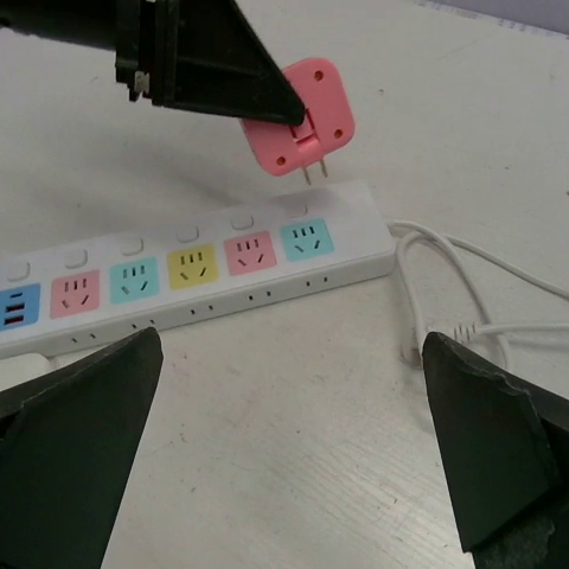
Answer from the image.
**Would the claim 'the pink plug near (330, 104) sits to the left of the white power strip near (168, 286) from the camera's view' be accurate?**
no

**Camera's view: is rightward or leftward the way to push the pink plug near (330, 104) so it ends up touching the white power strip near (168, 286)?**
leftward

